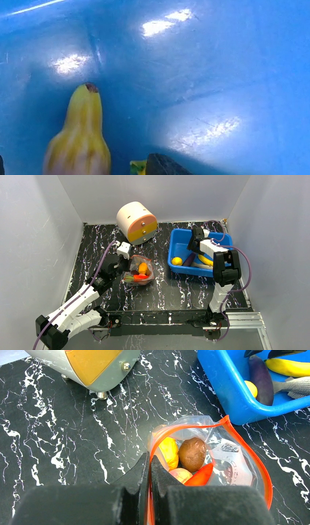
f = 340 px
### Which of point (207, 105) or point (48, 172) is the shorter distance from the camera?
point (48, 172)

### Which of point (67, 136) or point (236, 47) is the shorter distance from the camera?
point (67, 136)

### Which of point (9, 94) or point (295, 161) is the shorter distance from the camera?
point (9, 94)

### Compute the norm of the vector from point (236, 47) to point (48, 172).
approximately 0.103 m

### How far into the scene is point (151, 64), counting from the camera?
approximately 0.167 m

### Based on this photo, what's the distance between point (67, 136) and point (207, 105)?
approximately 0.070 m

### What distance is there between point (295, 161) and point (151, 64)?
approximately 0.088 m

